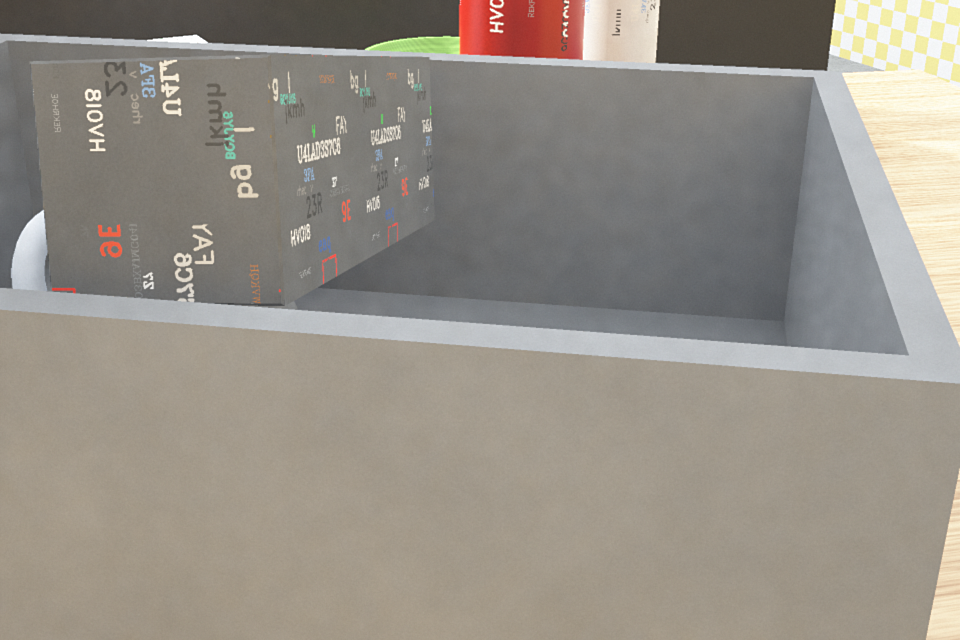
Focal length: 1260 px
Is the box at (228, 171) further back in the scene than the surface at (945, 296)? Answer: no
Where along the depth axis is the surface at (482, 536), counting from the camera? Answer: 325 mm
What is the distance between the camera and the surface at (378, 219)? Answer: 442 mm
Judging from the image, how far is the box at (228, 171) from the surface at (368, 309)? Answer: 266 mm
